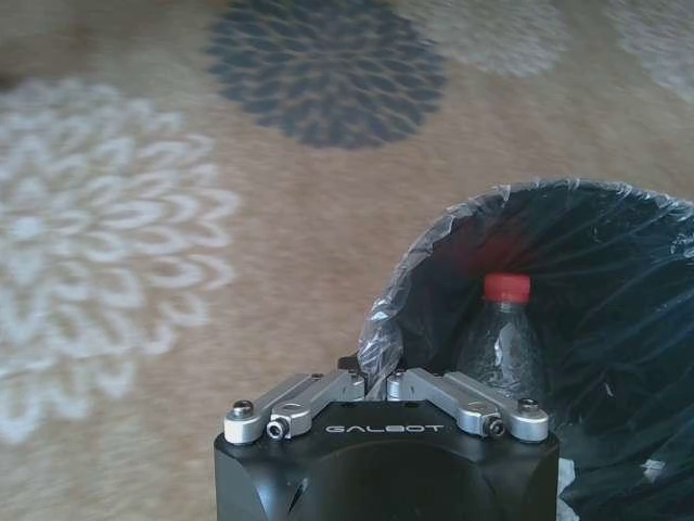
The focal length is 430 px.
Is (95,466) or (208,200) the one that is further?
(208,200)

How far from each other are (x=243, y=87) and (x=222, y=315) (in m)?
0.34

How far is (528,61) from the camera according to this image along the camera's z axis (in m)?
0.75

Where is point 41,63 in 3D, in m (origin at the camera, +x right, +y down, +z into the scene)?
(-0.408, -0.270, 0.563)

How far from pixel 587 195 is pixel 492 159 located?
0.44 metres

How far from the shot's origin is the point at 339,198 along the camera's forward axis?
554 millimetres

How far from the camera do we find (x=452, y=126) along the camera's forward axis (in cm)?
64.6

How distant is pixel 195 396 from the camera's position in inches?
16.55

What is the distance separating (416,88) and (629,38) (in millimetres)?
508

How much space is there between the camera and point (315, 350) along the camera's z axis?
1.515 feet

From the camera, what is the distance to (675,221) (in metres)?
0.21

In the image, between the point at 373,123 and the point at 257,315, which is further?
the point at 373,123

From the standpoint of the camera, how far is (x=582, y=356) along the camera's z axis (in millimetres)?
256

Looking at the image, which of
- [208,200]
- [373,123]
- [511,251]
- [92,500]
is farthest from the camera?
[373,123]

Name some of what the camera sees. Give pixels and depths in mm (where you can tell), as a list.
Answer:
- red cap [506, 288]: 240 mm
- crinkly clear liner [382, 331]

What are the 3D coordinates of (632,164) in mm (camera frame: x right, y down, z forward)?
(456, -163, 679)

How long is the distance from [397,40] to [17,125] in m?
0.56

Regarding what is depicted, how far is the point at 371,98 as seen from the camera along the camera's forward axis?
64.3 centimetres
